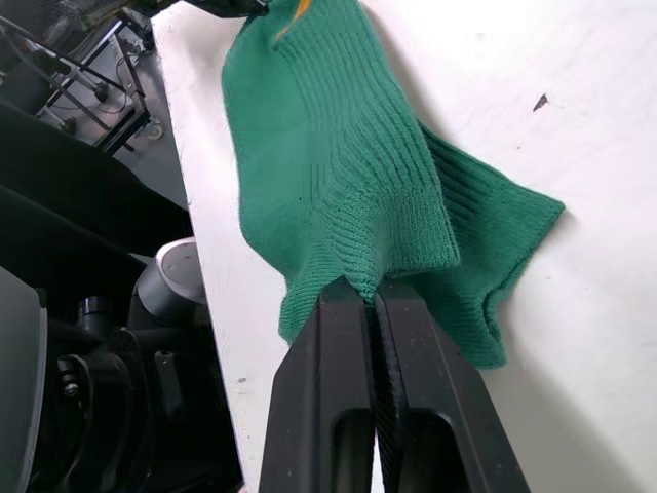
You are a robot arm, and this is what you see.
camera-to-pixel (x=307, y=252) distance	5.2 in
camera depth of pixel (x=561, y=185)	5.1 in
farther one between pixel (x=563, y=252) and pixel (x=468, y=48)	Pixel (x=468, y=48)
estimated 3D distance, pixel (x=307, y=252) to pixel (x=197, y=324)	10.7 in
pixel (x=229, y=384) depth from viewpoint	6.9 in
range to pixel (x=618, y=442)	4.1 in
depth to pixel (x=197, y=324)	14.5 in
